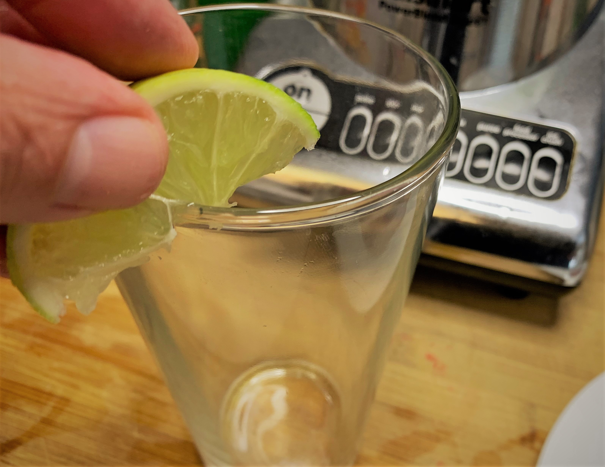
The white button outline near x=523, y=167 or the glass rim: which one is nearer the camera? Answer: In the comparison between the white button outline near x=523, y=167 and the glass rim, the closer to the camera is the glass rim.
Pixel x=23, y=129 or pixel x=559, y=232: which one is nearer the camera? Answer: In the comparison between pixel x=23, y=129 and pixel x=559, y=232, the closer to the camera is pixel x=23, y=129.
In this image, is pixel x=531, y=119 over 0.5 meters away from the camera? Write 1 for yes and 0 for no. Answer: 0
Is pixel x=564, y=335 out past 0.1 meters from the camera? Write 1 for yes and 0 for no. Answer: 1
The white button outline near x=523, y=167 and the glass rim near x=344, y=201: distance? Answer: Going straight from the white button outline near x=523, y=167 to the glass rim near x=344, y=201 covers 0.148 meters.
How far is pixel x=559, y=232 away from pixel x=564, y=335? Answer: Pixel x=564, y=335 lies at a distance from pixel x=559, y=232 of about 0.041 meters.
